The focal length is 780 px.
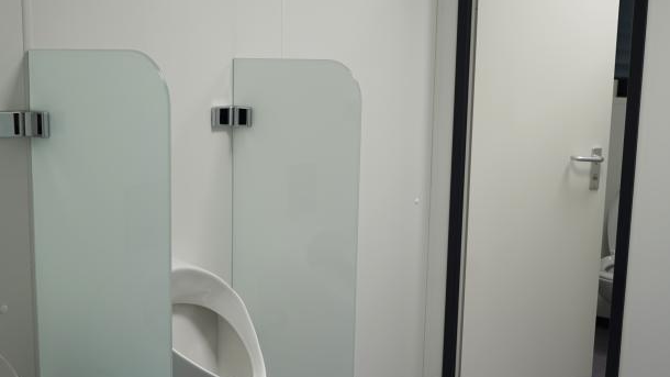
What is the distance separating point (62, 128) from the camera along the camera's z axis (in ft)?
4.53

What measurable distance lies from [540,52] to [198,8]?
1.46 metres

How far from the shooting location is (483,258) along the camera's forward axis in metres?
2.84

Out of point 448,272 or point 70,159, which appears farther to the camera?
point 448,272

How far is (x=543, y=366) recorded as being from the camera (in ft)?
9.83

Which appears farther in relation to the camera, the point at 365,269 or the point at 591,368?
the point at 591,368

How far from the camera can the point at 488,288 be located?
113 inches

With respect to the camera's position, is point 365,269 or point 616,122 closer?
point 365,269

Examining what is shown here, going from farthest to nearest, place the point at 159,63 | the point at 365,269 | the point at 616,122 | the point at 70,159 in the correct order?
the point at 616,122
the point at 365,269
the point at 159,63
the point at 70,159

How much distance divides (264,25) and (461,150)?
105 centimetres

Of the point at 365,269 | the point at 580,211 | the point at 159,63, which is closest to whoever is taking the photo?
the point at 159,63

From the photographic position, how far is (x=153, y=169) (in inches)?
49.4

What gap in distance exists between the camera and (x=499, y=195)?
2.83 meters

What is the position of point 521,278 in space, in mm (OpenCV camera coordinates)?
(699, 339, 2904)

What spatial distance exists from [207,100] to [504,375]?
1.72m

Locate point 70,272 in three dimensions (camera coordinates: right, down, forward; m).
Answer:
(-0.48, 0.15, 1.41)

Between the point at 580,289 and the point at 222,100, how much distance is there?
5.82ft

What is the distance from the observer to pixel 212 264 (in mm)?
1899

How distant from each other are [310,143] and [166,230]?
0.60 metres

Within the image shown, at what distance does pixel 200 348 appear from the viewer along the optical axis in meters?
1.81

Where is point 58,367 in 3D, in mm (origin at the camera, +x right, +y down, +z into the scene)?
(-526, 341, 1464)

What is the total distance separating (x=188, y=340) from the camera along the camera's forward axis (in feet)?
5.85

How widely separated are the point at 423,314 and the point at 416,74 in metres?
0.89
